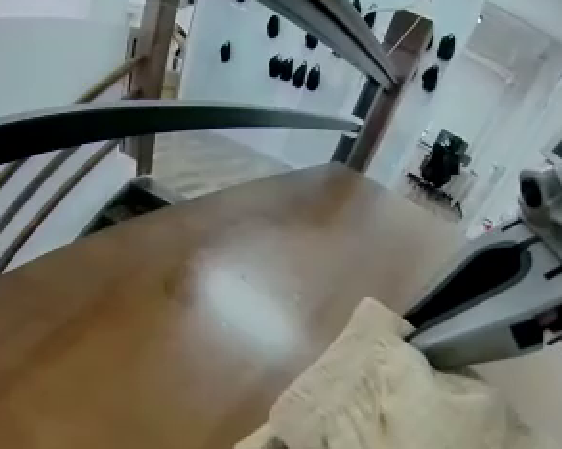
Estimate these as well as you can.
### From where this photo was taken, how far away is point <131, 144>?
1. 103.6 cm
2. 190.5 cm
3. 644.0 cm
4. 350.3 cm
2

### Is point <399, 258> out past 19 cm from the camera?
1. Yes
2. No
1

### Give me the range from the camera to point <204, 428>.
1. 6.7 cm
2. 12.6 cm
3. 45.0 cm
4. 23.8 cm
2

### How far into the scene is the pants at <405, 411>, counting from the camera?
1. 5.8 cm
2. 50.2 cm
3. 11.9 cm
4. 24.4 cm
3

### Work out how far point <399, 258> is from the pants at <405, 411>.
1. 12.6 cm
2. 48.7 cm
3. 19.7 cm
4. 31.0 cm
4

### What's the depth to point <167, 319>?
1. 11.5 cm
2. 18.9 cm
2

